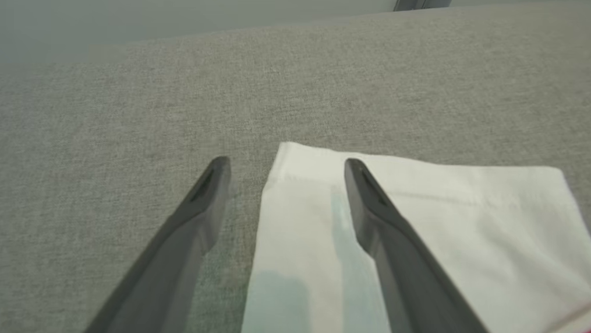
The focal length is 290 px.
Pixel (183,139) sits 14.1 cm from the camera.
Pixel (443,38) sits 18.9 cm from the camera.
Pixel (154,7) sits 41.5 cm from the camera.
